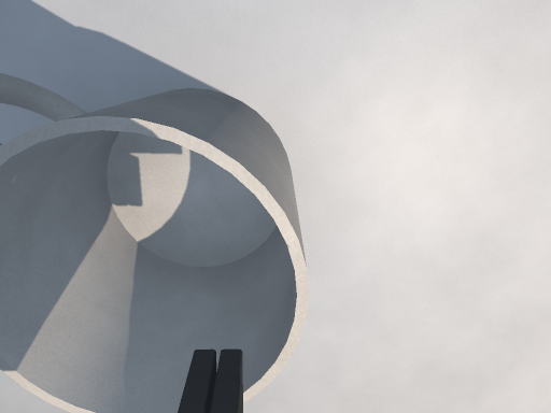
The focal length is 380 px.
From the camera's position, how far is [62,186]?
13.6 cm

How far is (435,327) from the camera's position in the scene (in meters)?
0.212

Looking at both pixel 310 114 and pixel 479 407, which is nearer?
pixel 310 114

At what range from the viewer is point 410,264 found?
19.7cm

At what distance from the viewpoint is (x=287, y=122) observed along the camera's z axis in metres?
0.172

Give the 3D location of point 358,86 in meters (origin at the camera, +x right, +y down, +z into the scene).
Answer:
(0.036, -0.052, 0.166)

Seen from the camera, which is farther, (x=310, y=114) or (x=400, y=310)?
(x=400, y=310)

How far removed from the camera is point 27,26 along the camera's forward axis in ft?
0.517

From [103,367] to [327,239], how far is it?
0.113 m

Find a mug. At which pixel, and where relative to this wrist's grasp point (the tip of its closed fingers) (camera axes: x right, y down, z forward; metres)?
[144,247], offset (-0.052, -0.021, 0.101)

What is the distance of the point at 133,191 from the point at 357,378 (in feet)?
0.536

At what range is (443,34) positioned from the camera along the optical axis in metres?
0.159

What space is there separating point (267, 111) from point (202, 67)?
0.108 ft

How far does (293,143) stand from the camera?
0.175 meters

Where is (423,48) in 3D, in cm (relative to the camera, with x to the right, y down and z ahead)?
(6.2, -6.6, 16.1)

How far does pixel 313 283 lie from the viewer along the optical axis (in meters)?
0.201

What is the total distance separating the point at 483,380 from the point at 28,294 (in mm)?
238

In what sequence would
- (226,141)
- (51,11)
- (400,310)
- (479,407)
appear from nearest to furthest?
(226,141)
(51,11)
(400,310)
(479,407)
